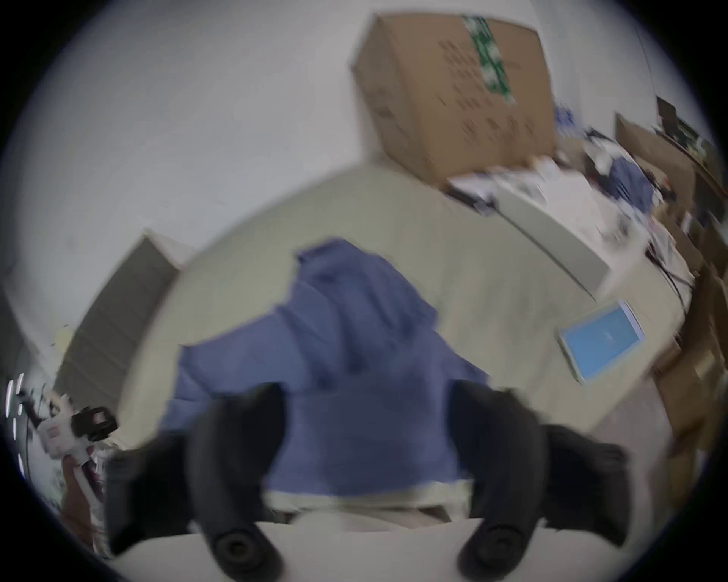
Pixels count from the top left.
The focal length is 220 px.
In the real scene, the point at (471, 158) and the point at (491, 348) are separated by 53.0 cm, point to point.
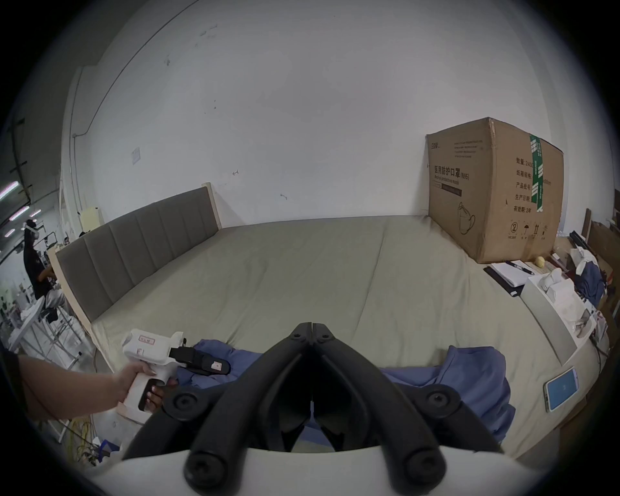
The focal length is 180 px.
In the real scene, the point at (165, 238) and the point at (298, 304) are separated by 93.5 cm, point to point.
